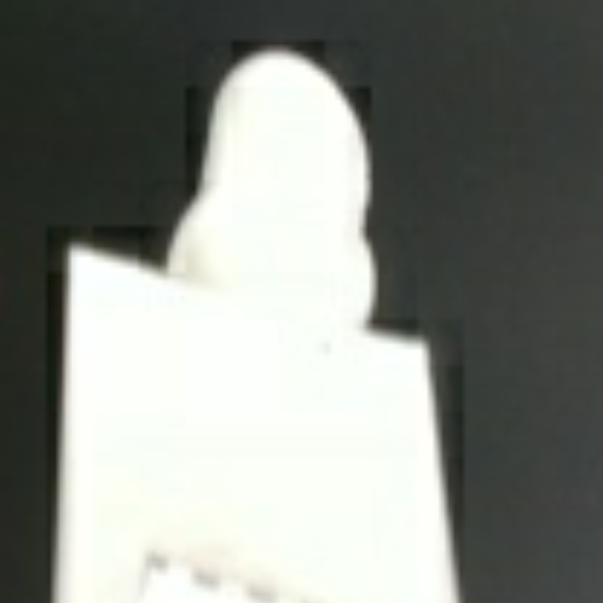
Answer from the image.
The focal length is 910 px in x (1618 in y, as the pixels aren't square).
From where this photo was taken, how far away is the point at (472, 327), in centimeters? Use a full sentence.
The distance from the camera to the point at (472, 327) is 19.4 cm.
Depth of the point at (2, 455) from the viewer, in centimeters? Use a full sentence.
The distance between the lens and the point at (2, 455) is 19.2 cm.
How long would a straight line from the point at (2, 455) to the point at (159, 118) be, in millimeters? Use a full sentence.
The Euclidean distance from the point at (2, 455) to the point at (159, 118) measures 59 mm.
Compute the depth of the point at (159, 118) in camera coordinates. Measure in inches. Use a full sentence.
The distance from the camera to the point at (159, 118) is 8.6 in.
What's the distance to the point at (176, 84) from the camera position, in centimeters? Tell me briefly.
The point at (176, 84) sits 22.0 cm from the camera.
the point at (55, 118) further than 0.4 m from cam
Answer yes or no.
No
